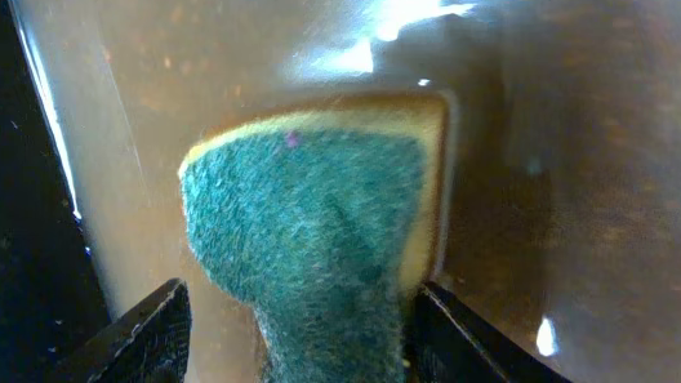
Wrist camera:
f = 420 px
The lateral move that lines the hand up with the sponge is 0.3 cm right.
Aligning the fingers with the sponge, as seen in the wrist camera, takes a vertical move of 2.8 cm up.
The forward distance from the fingertips along the gripper's pointing direction to the sponge is 0.7 cm.
